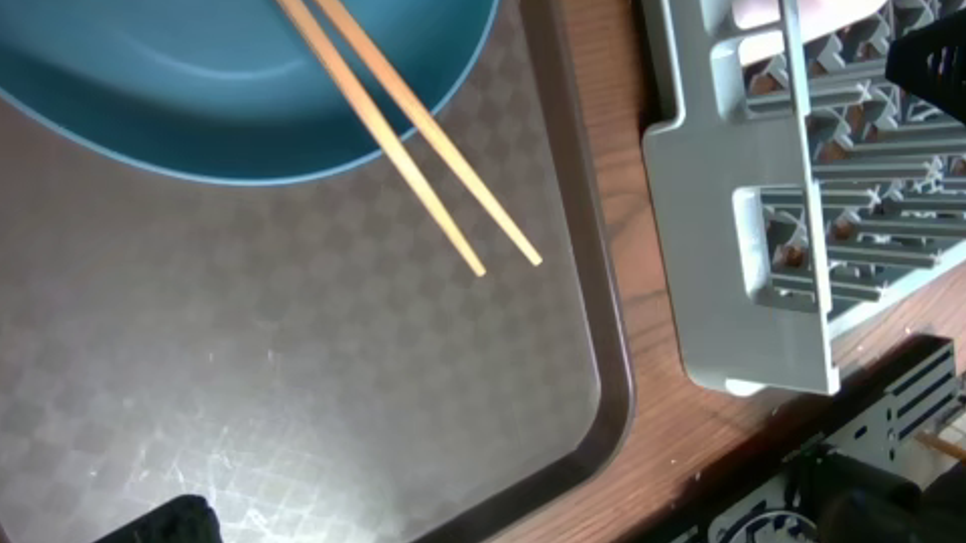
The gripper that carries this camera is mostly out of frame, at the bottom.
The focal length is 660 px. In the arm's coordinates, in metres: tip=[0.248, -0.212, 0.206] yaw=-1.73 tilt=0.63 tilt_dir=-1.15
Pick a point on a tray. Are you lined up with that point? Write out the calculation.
Tray: at (238, 346)
Spot straight below the gripper: (251, 318)
Error right in the picture ≈ -0.005 m
Error up in the picture ≈ -0.011 m
Picture right, in the arm's axes = (cos(yaw), sin(yaw)) = (cos(-1.73), sin(-1.73)) = (-0.159, -0.987)
Picture up, in the arm's axes = (-sin(yaw), cos(yaw)) = (0.987, -0.159)
Move = error right × picture right + error up × picture up = -0.005 × (-0.159, -0.987) + (-0.011) × (0.987, -0.159) = (-0.010, 0.007) m
New position = tip + move = (0.248, -0.212) + (-0.010, 0.007) = (0.238, -0.205) m
Distance to move = √((-0.010)² + 0.007²) = 0.012 m
Lined up (within 0.02 m)? 0.012 < 0.02, so yes
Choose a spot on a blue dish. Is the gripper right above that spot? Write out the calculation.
Blue dish: at (122, 31)
Spot straight below the gripper: (251, 318)
Error right in the picture ≈ -0.042 m
Error up in the picture ≈ 0.110 m
Picture right, in the arm's axes = (cos(yaw), sin(yaw)) = (cos(-1.73), sin(-1.73)) = (-0.159, -0.987)
Picture up, in the arm's axes = (-sin(yaw), cos(yaw)) = (0.987, -0.159)
Move = error right × picture right + error up × picture up = -0.042 × (-0.159, -0.987) + 0.110 × (0.987, -0.159) = (0.115, 0.024) m
New position = tip + move = (0.248, -0.212) + (0.115, 0.024) = (0.363, -0.188) m
Distance to move = √(0.115² + 0.024²) = 0.117 m
Lined up (within 0.02 m)? 0.117 ≥ 0.02, so no
